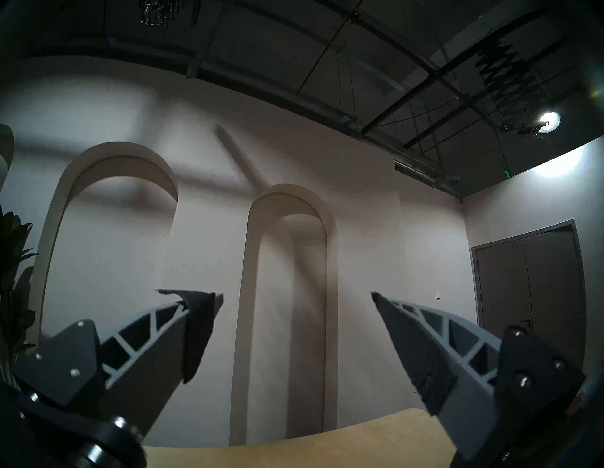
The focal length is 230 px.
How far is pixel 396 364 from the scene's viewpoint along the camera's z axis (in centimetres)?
188.1

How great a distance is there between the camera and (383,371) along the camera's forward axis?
5.918 feet

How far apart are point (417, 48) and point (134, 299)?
374.9cm

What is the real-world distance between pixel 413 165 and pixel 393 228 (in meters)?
1.345

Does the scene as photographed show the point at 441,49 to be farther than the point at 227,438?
Yes

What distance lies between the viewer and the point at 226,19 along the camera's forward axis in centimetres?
268.8

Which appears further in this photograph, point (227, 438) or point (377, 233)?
point (377, 233)

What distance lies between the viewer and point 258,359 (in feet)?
5.275

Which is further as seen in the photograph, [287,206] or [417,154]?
[417,154]

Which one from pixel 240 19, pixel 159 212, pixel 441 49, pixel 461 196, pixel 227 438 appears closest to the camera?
pixel 227 438

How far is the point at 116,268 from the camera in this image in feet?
4.493

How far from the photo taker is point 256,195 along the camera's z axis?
69.01 inches

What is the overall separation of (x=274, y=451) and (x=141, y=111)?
213.0cm

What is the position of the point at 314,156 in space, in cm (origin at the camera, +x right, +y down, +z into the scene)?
(14.9, -73.2, 212.6)

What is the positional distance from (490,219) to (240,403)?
3.863 m

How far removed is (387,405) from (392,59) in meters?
4.536

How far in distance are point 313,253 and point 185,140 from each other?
4.505 ft

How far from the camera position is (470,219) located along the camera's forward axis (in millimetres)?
3353

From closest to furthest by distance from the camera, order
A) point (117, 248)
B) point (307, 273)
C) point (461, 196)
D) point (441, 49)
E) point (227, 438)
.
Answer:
point (227, 438), point (117, 248), point (307, 273), point (441, 49), point (461, 196)

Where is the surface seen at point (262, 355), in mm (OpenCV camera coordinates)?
(-262, 886, 1632)

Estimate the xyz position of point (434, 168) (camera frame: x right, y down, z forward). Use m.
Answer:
(2.210, -1.077, 3.555)

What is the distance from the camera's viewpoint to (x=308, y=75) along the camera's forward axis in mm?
3477

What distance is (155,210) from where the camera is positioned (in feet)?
5.153
